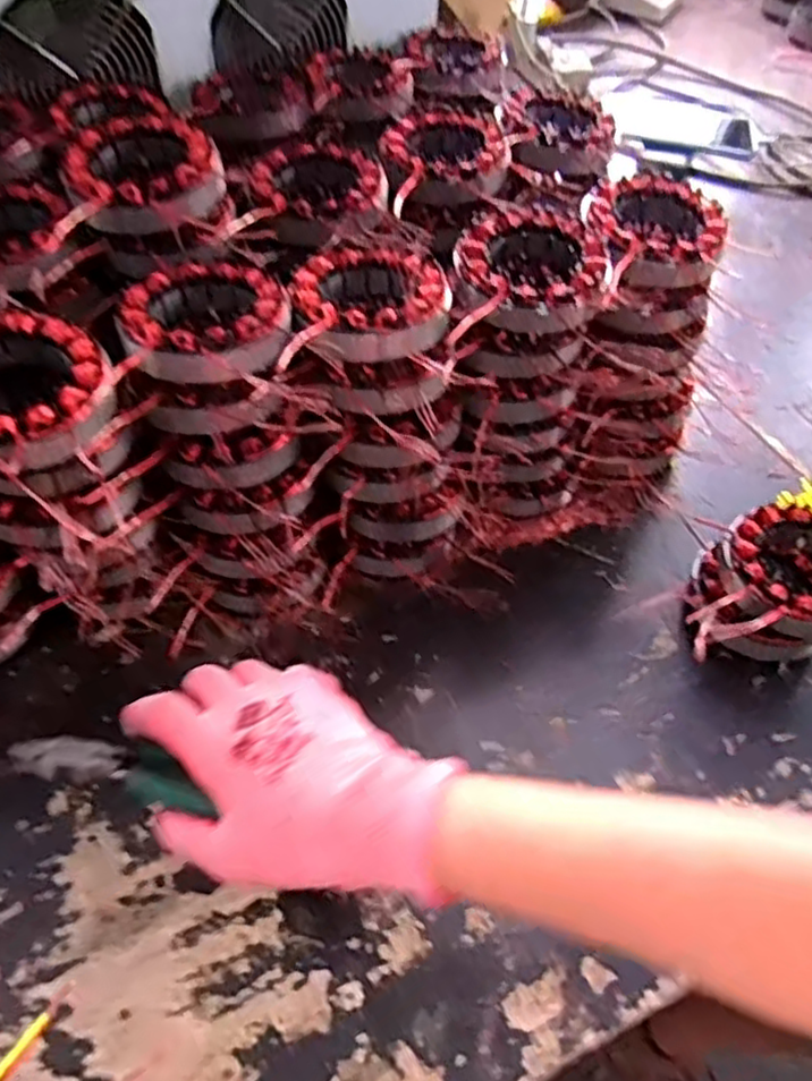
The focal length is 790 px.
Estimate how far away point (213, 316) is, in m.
0.40
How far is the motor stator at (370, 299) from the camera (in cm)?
43.8
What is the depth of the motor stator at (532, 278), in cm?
45.9
